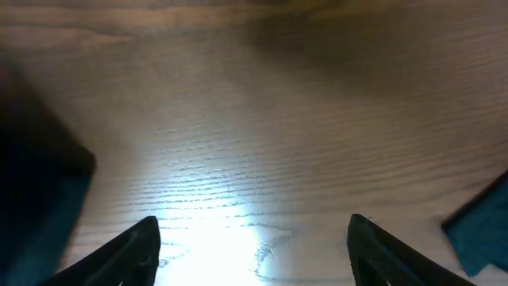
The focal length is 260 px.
How far across, left or right, is the dark fabric at pixel (x=475, y=229) from the jaws? Answer in cm. 19.9 right
If the hand keeps moving straight where it points, how far until the fingertips are level with the dark fabric at pixel (x=475, y=229)? Answer in cm. 10.5
